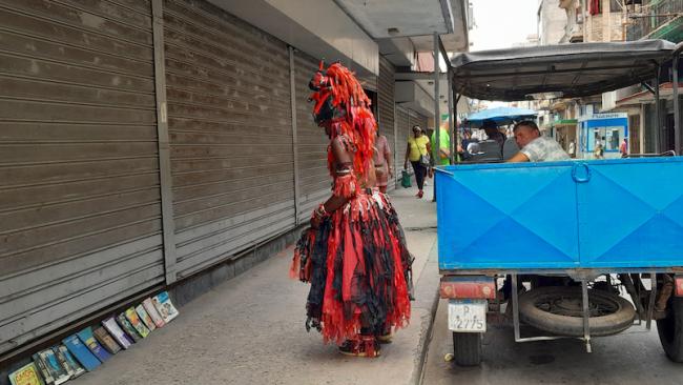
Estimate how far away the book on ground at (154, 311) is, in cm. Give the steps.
Endpoints: (145, 299), (161, 327)
Physical size ~ 25.9 cm
Size in pixels = sqrt((161 - 145)**2 + (327 - 299)**2) = 32 px
Focal length ~ 600 px
Distance from the camera = focal length * physical size / size in pixels = 600 * 25.9 / 32 = 485.6 cm
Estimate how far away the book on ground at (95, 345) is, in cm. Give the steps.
Endpoints: (82, 329), (105, 361)
Physical size ~ 26.5 cm
Size in pixels = sqrt((105 - 82)**2 + (361 - 329)**2) = 39 px
Distance from the camera = focal length * physical size / size in pixels = 600 * 26.5 / 39 = 407.7 cm
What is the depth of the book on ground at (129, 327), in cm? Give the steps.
Endpoints: (118, 314), (137, 341)
Physical size ~ 24.3 cm
Size in pixels = sqrt((137 - 118)**2 + (341 - 314)**2) = 33 px
Distance from the camera = focal length * physical size / size in pixels = 600 * 24.3 / 33 = 441.8 cm
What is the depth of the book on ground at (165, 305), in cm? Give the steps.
Endpoints: (158, 293), (172, 320)
Physical size ~ 24.8 cm
Size in pixels = sqrt((172 - 158)**2 + (320 - 293)**2) = 30 px
Distance from the camera = focal length * physical size / size in pixels = 600 * 24.8 / 30 = 496.0 cm
